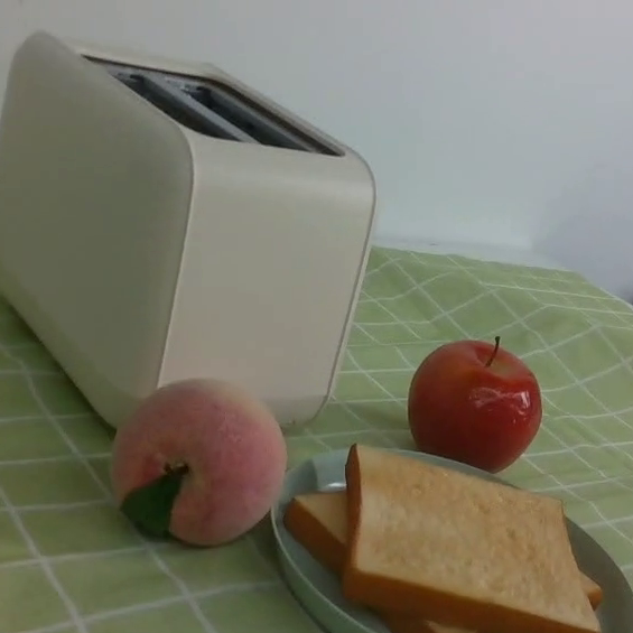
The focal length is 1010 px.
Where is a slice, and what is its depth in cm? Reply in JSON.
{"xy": [462, 556], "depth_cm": 44.5}
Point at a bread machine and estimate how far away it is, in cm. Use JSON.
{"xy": [178, 214], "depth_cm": 44.7}
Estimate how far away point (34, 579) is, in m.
0.400
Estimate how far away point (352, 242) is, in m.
0.503
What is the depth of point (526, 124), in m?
1.077
